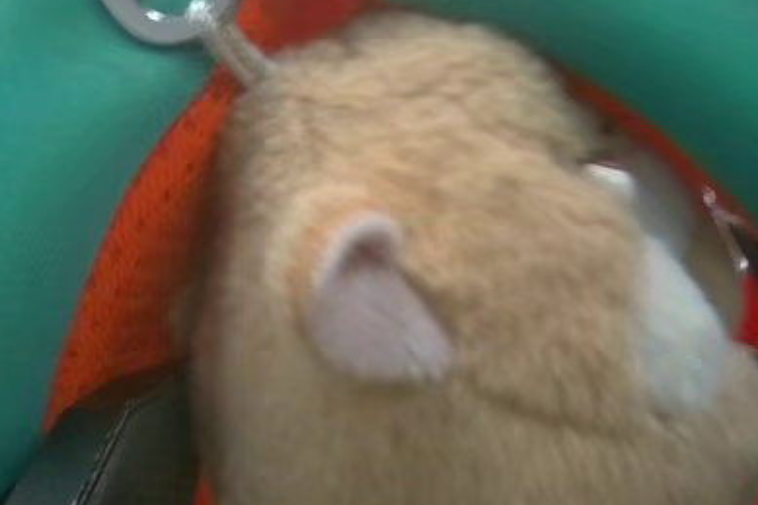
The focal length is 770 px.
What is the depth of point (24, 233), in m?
0.07
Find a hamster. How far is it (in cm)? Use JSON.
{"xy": [488, 379], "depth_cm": 7.0}
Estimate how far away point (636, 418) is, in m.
0.07
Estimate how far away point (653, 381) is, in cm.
7.2
